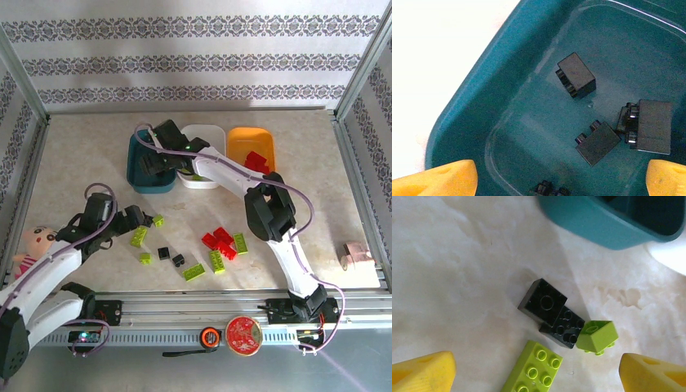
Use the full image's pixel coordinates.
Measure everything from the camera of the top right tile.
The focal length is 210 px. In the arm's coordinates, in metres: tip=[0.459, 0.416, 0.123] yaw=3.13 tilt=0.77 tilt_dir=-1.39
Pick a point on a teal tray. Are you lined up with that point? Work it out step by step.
Teal tray: at (495, 72)
Going straight down, the gripper lands at: (582, 163)
Offset right in the image: about -0.066 m
Offset up in the image: about 0.074 m
Image right, in the arm's axes = (cos(yaw), sin(yaw)) = (cos(3.13), sin(3.13)) = (-1.000, 0.012)
Image up, in the arm's axes = (-sin(yaw), cos(yaw)) = (-0.012, -1.000)
Move = offset right * image right + offset up * image up = -0.066 * (-1.000, 0.012) + 0.074 * (-0.012, -1.000) = (0.065, -0.075) m
Goal = tip + move = (0.459, 0.416) + (0.065, -0.075) = (0.524, 0.341) m
Length of the move = sqrt(0.065^2 + (-0.075)^2) = 0.099 m
Lined up (within 0.02 m)? 0.099 >= 0.02, so no
